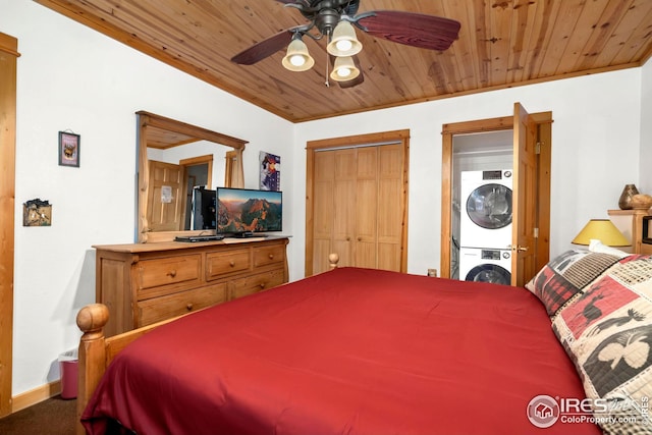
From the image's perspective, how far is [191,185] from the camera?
281 cm

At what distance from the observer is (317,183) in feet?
13.8

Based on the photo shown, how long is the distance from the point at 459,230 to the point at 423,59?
2.41 m

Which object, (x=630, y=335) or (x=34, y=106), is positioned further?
(x=34, y=106)

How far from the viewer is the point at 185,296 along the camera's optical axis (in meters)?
2.27

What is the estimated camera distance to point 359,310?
1.38 metres

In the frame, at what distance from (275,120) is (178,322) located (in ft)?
10.5

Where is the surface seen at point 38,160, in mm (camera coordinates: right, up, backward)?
(-1807, 358, -1887)

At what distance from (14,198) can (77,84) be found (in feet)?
2.82

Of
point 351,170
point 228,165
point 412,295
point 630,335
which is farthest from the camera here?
point 351,170

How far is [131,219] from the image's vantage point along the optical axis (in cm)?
238

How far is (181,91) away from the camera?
2746 mm

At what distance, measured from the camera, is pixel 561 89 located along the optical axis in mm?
2840

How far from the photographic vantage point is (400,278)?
2062 mm

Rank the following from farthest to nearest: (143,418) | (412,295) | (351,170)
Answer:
(351,170)
(412,295)
(143,418)

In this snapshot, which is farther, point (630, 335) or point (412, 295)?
point (412, 295)

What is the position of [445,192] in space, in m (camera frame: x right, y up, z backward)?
(1.30, 0.28, -3.27)

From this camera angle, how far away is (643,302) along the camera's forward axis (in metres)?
0.81

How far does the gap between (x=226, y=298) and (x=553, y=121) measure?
345cm

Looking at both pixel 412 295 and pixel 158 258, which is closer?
pixel 412 295

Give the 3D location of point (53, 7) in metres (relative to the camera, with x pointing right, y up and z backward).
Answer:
(-1.74, 1.34, -1.92)

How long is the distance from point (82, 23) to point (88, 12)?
3.8 inches

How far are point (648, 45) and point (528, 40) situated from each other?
37.6 inches
